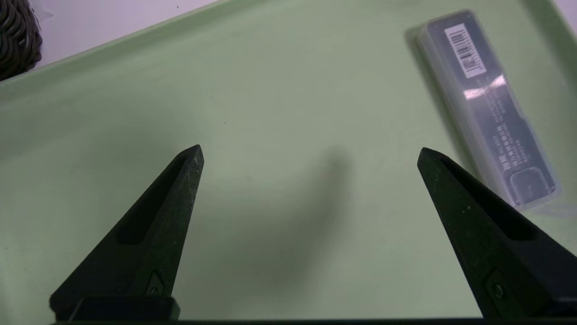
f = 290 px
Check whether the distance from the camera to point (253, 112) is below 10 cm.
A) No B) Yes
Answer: A
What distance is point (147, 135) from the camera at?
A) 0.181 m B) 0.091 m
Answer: A
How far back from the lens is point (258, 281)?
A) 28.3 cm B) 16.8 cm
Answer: B
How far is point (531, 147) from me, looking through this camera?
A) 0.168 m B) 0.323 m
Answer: A
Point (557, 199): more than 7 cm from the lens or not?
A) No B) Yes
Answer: B
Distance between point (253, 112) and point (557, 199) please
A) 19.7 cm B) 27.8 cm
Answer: A
